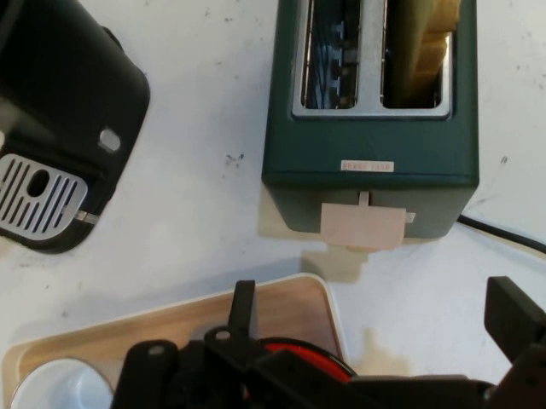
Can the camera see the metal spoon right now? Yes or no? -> no
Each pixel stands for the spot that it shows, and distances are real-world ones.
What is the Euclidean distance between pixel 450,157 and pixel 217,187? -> around 247 mm
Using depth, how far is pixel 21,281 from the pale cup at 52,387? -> around 132 mm
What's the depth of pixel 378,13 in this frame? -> around 328 mm
